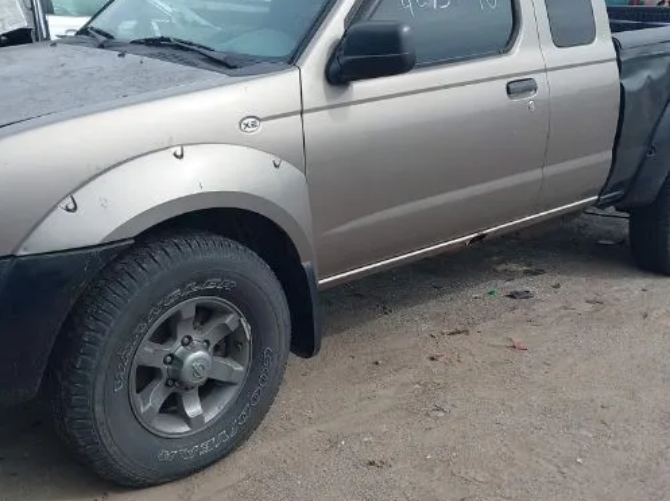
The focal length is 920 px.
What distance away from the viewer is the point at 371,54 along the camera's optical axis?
3145 mm

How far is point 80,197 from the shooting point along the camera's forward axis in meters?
2.61

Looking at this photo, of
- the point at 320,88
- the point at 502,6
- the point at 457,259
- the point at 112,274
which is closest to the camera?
the point at 112,274

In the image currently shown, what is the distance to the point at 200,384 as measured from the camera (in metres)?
3.03

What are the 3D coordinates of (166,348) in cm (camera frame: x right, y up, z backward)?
(-54, -31, -292)

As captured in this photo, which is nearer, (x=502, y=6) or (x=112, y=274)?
(x=112, y=274)

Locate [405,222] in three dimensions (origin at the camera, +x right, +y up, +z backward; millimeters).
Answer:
(277, 111, -3670)

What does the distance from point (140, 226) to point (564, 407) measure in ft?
6.18

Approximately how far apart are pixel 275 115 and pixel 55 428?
124 centimetres

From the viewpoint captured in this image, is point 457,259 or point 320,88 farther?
point 457,259

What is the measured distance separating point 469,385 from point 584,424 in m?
0.48

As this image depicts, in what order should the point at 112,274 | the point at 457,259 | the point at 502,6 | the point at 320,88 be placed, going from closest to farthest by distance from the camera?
the point at 112,274
the point at 320,88
the point at 502,6
the point at 457,259

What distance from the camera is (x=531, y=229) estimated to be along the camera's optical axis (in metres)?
4.52

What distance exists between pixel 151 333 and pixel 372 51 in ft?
3.97

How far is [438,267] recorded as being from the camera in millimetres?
5232

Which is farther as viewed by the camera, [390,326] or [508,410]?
[390,326]

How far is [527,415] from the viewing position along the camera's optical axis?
360 centimetres

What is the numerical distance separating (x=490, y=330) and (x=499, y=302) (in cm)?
40

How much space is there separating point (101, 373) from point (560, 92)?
2.43 metres

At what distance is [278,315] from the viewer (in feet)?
10.4

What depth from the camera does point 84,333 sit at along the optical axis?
8.79ft

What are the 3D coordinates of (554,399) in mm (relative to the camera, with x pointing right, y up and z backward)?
(869, -589, -3729)

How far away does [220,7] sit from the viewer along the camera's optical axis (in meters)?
3.65
